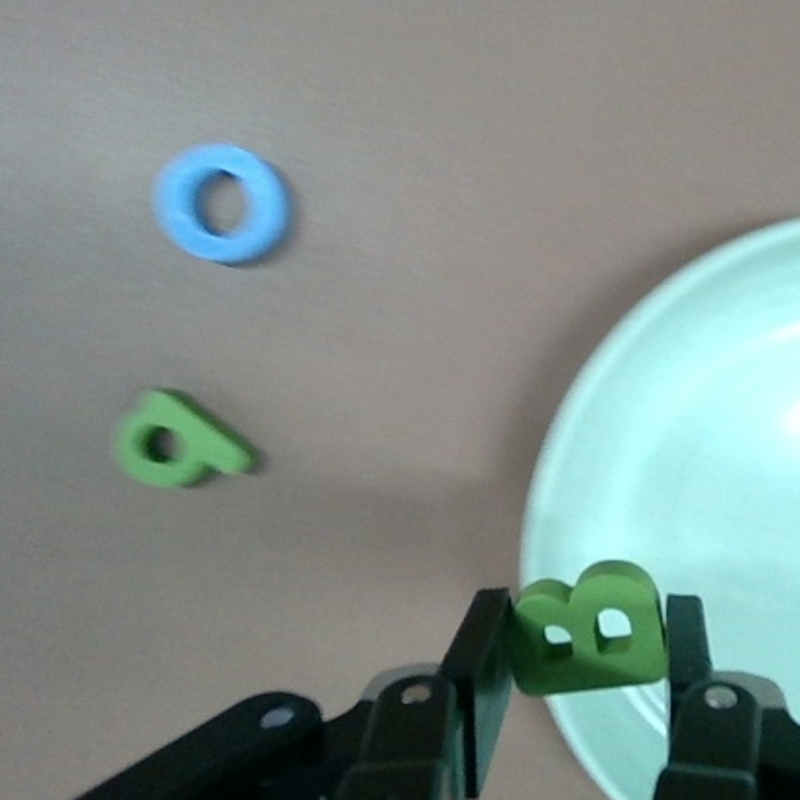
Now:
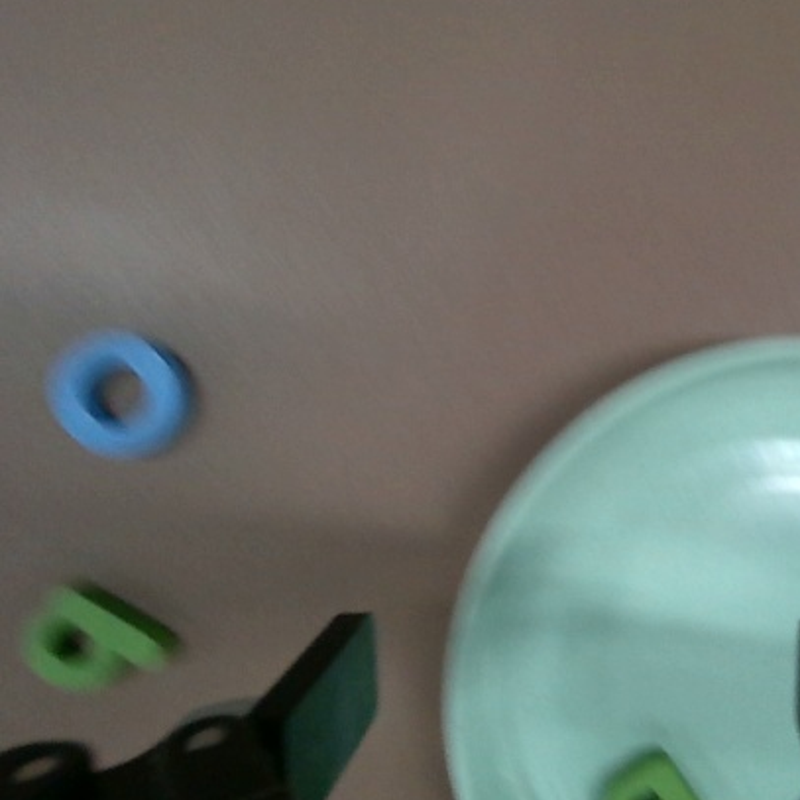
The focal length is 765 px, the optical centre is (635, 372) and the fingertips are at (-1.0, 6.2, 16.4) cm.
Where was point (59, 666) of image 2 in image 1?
[149, 463]
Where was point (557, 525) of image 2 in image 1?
[642, 376]
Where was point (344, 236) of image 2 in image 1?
[457, 78]
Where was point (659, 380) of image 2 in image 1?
[761, 238]
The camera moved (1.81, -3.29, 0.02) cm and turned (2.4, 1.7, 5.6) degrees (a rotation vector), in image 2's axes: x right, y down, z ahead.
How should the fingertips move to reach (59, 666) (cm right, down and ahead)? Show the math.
In image 1: (149, 463)
Lens distortion: small
Without the rotation = (149, 463) rotated by (-2.4, -1.7, -5.6) degrees = (126, 547)
Disparity in y = 547 - 666 = -119 px
Pixels from centre = 547 - 372 = 175 px
Depth = (focal length × move down - pixels from centre × move ahead) / disparity = (765 × (-3.29) - 175 × 0.02) / (-119) = (-2516.85 - 3.5) / (-119) = -2520.35 / (-119) = 21.2 cm
Right of the camera ≈ -16.2 cm
Down from the camera ≈ 8.3 cm
From the fingertips = (right, down, depth) - fingertips = (-16.2, 8.3, 21.2) - (-1.0, 6.2, 16.4) = (-15.2, 2.1, 4.8) cm
Between the fingers? no
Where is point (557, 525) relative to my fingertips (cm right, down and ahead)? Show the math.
In image 1: (642, 376)
Lens distortion: small
Without the rotation = (642, 376) rotated by (-2.4, -1.7, -5.6) degrees = (621, 408)
Disparity in y = 408 - 525 = -117 px
Pixels from centre = 408 - 372 = 36 px
Depth = (focal length × move down - pixels from centre × move ahead) / disparity = (765 × (-3.29) - 36 × 0.02) / (-117) = (-2516.85 - 0.72) / (-117) = -2517.57 / (-117) = 21.5 cm
Right of the camera = (x - centre x) × depth / focal length = (557 - 635) × 21.5 / 765 = -2.2 cm
Down from the camera = (y - centre y) × depth / focal length = (525 - 372) × 21.5 / 765 = 4.3 cm
From the fingertips = (right, down, depth) - fingertips = (-2.2, 4.3, 21.5) - (-1.0, 6.2, 16.4) = (-1.2, -1.9, 5.1) cm
Between the fingers? no
